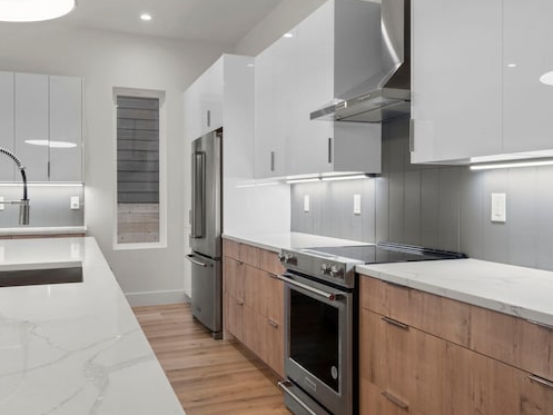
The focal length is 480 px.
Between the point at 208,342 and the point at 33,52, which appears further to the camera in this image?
the point at 33,52

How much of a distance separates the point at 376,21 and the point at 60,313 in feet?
7.85

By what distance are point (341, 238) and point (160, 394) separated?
267 cm

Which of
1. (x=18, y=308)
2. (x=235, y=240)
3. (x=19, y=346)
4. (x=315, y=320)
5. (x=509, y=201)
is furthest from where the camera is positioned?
(x=235, y=240)

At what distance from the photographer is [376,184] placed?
2956 mm

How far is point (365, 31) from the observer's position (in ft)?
9.23

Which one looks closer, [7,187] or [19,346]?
[19,346]

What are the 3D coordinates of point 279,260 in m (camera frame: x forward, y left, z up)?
(2.86, -0.02, -0.32)

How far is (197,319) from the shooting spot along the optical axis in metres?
4.67

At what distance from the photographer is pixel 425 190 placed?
2536 mm

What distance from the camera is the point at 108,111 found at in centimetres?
528

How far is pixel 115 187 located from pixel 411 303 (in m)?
4.25

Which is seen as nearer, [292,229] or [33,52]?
[292,229]

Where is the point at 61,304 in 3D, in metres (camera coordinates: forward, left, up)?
(1.42, 0.63, -0.29)

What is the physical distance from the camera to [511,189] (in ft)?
6.74

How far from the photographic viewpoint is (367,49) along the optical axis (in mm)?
2832

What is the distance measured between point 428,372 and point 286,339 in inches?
47.5

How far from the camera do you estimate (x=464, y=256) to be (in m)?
2.28

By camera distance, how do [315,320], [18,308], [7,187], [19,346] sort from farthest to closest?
[7,187] > [315,320] > [18,308] > [19,346]

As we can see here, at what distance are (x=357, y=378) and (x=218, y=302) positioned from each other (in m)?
2.12

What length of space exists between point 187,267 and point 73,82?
88.7 inches

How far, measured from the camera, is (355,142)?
2.82 m

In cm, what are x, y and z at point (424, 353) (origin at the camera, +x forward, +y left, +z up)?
(171, -53, -52)
